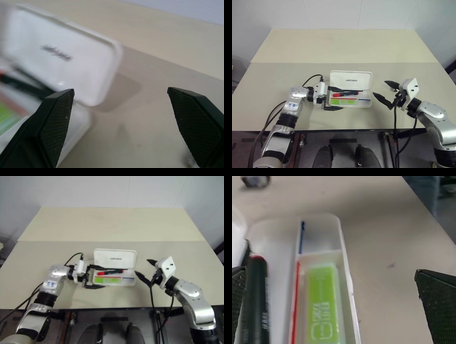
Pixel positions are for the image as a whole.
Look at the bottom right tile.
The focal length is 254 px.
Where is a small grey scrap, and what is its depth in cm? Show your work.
Position in the image: (256, 178)
Edges: (243, 183), (269, 177)
Apparent span = √((269 - 243)² + (183 - 177)²) = 27 px
Actual span ≈ 3.8 cm
Depth = focal length · actual span / apparent span = 254 · 3.8 / 27 = 35.7 cm
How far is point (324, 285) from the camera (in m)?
0.192
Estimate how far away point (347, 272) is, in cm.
19.8
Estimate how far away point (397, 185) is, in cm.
30.4
